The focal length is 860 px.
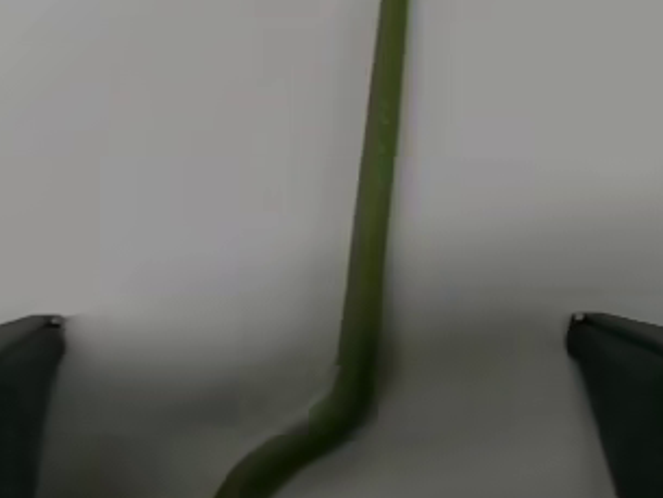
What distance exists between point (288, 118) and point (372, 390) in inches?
1.49

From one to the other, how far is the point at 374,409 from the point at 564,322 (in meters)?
0.03

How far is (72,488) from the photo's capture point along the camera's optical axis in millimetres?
95

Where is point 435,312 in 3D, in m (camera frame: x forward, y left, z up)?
(0.108, -0.013, -0.008)

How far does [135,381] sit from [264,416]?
1.6 cm

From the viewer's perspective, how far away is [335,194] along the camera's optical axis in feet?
0.37

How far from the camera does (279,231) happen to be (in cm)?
11.0

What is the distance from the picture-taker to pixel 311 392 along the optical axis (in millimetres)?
103

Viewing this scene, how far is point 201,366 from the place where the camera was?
0.10m

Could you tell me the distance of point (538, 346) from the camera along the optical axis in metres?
0.11

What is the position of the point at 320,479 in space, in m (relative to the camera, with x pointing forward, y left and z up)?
(0.100, 0.001, -0.027)

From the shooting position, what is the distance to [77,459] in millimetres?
96

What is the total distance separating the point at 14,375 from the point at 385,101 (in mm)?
63

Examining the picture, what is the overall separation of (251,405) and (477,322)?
3.0 cm

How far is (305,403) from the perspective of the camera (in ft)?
0.34

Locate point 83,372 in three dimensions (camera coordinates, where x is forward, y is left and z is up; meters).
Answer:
(0.101, 0.030, -0.015)

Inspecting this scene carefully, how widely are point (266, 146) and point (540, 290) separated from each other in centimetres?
3.9

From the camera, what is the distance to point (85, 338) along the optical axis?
4.03 inches
